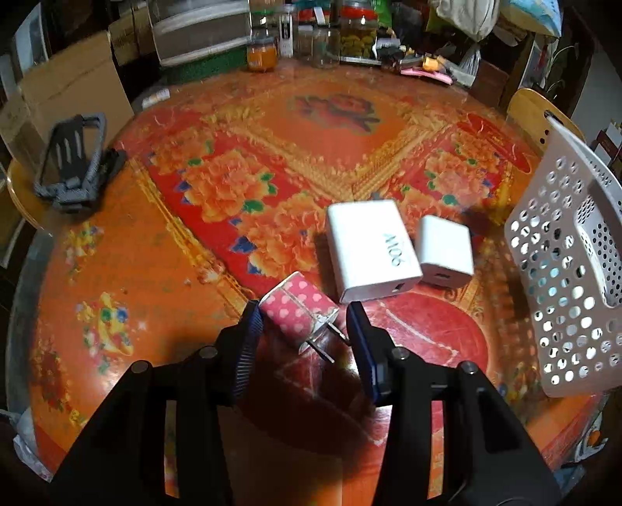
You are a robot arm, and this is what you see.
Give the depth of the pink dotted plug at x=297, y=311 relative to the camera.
0.115 meters, roughly.
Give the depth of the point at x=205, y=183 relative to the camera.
0.212 meters, roughly.
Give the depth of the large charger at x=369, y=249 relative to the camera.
0.134 meters, roughly.
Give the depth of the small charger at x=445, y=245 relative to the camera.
0.142 meters, roughly.
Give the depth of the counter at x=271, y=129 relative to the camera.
0.262 meters, roughly.
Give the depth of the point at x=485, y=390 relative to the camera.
0.049 meters, roughly.
